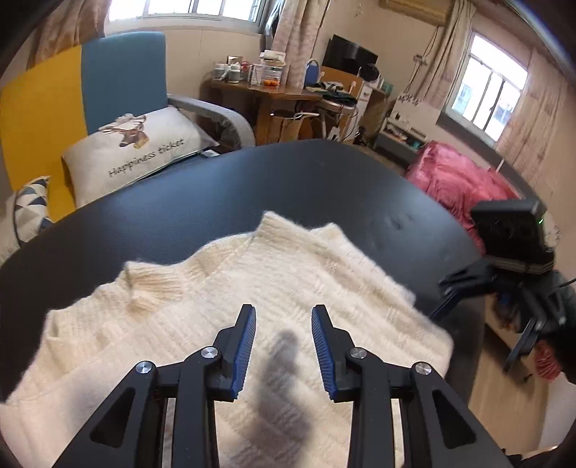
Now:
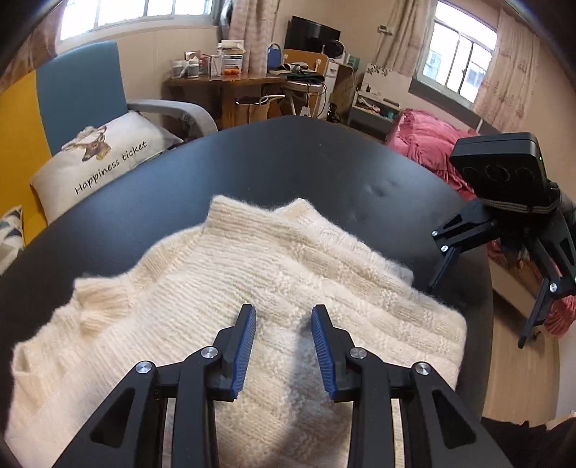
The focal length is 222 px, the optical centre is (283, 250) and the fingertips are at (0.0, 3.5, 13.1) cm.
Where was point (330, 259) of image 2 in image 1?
[355, 277]
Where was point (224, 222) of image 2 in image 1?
[273, 235]
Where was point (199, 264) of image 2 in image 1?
[250, 265]
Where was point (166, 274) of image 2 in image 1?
[220, 270]
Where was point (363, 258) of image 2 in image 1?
[379, 280]
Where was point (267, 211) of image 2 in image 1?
[311, 232]
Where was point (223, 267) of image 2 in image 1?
[272, 270]
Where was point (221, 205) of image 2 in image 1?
[272, 220]
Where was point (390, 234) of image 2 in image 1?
[402, 264]
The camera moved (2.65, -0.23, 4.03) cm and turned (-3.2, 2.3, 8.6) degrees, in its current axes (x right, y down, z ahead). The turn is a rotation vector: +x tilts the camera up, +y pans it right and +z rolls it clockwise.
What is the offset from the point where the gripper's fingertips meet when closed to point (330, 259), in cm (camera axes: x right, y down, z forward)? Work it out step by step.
Same point in image 1: (355, 277)
Lens distortion: too large to triangulate
Depth by eye ≈ 15.8 cm
Right of the camera = (x − centre x) × depth / focal length = (330 − 283) × 15.8 / 222 = 3.3 cm
Down from the camera = (y − centre y) × depth / focal length = (259 − 250) × 15.8 / 222 = 0.6 cm
From the fingertips = (right, down, depth) − fingertips = (3.3, 0.6, 15.8) − (0.0, 3.5, 13.1) = (3.3, -2.9, 2.7) cm
If I closed now, would that point be between the fingertips? no
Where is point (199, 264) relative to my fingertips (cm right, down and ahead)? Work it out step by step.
Same point in image 1: (250, 265)
Lens distortion: too large to triangulate
Depth by eye ≈ 15.3 cm
Right of the camera ≈ -6.1 cm
Down from the camera ≈ 1.0 cm
From the fingertips = (right, down, depth) − fingertips = (-6.1, 1.0, 15.3) − (0.0, 3.5, 13.1) = (-6.1, -2.5, 2.2) cm
If I closed now, would that point be between the fingertips? no
